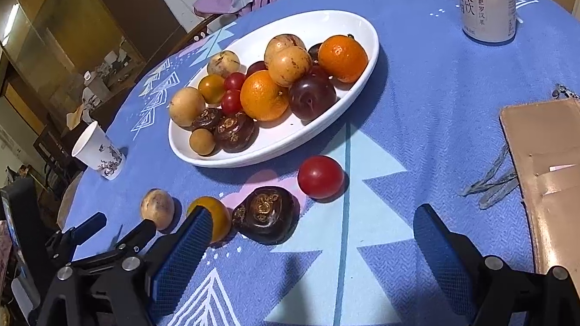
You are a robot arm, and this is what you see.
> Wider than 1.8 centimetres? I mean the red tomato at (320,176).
yes
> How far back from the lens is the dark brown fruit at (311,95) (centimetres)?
21.2 centimetres
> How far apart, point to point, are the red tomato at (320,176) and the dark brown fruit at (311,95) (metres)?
0.068 metres
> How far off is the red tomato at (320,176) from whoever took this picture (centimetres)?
17.8 centimetres
